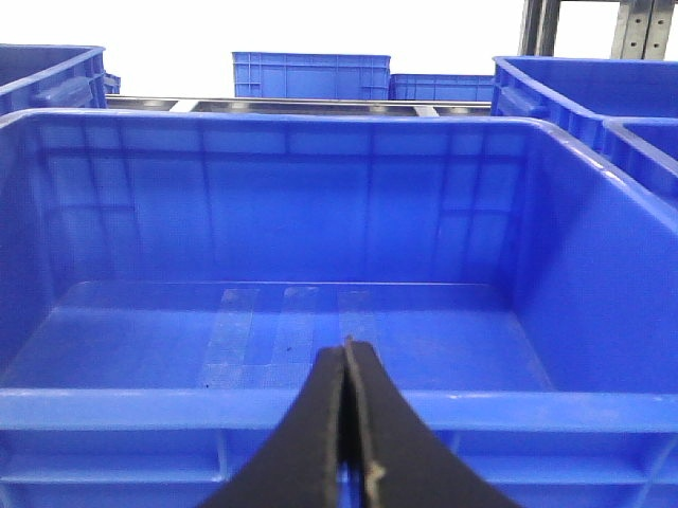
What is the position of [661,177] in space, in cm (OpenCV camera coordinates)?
(22.3, -4.4, 36.1)

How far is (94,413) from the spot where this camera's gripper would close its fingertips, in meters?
0.086

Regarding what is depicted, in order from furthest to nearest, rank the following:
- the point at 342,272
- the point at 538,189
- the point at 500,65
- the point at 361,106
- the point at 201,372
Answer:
the point at 361,106
the point at 500,65
the point at 342,272
the point at 538,189
the point at 201,372

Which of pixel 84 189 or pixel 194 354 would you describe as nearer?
pixel 194 354

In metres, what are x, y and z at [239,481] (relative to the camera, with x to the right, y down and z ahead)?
(-0.012, 0.031, 0.067)

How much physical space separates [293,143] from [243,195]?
6.4 cm

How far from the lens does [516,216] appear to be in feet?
1.478

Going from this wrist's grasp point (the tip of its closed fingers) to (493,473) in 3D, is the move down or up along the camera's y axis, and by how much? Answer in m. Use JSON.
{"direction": "down", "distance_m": 0.043}

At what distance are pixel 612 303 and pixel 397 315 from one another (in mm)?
182

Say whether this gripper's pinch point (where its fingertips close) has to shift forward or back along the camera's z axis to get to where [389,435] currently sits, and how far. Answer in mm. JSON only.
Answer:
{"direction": "back", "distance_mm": 39}

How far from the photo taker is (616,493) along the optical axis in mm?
187

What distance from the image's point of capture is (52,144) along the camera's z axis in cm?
42.2

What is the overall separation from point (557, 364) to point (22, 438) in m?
0.336

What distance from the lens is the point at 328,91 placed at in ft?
4.750

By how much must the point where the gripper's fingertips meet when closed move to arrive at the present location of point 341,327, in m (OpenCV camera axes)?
(0.002, 0.040, 0.322)

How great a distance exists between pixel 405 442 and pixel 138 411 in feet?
0.359

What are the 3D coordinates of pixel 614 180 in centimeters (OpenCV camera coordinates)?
(16.8, -3.7, 31.7)

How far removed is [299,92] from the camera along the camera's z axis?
143.4 centimetres

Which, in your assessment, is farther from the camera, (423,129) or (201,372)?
(423,129)

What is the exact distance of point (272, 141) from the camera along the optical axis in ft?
1.388

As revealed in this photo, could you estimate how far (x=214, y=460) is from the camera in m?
0.169

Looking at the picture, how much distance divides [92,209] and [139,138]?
80 millimetres

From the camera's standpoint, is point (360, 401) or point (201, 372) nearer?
point (360, 401)

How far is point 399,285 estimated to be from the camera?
0.491 m

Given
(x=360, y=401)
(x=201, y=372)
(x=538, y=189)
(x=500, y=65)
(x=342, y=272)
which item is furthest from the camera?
(x=500, y=65)

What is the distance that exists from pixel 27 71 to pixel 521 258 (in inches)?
26.62

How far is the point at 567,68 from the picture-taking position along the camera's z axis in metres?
0.730
